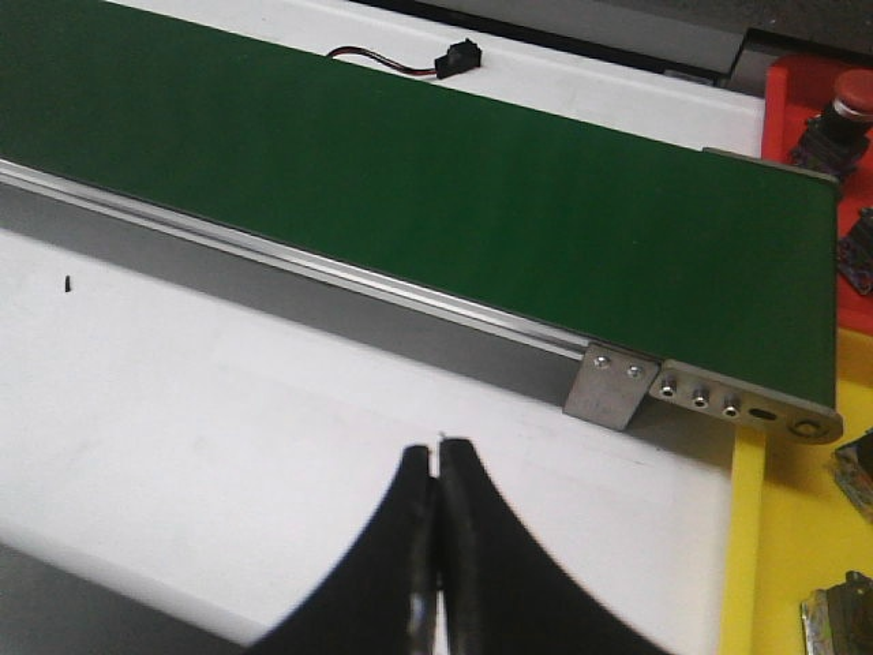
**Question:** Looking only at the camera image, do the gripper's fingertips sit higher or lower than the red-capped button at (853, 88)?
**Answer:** lower

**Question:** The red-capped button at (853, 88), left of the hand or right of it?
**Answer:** right

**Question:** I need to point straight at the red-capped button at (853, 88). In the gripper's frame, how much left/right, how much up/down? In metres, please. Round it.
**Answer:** right by 0.25 metres, up by 0.05 metres

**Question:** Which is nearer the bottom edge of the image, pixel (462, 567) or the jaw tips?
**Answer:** pixel (462, 567)

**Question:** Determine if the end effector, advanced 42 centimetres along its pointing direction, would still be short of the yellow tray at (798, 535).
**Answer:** nope

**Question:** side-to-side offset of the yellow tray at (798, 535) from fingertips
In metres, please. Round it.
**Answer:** right by 0.18 metres

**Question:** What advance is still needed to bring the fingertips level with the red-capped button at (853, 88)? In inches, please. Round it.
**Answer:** roughly 13 inches

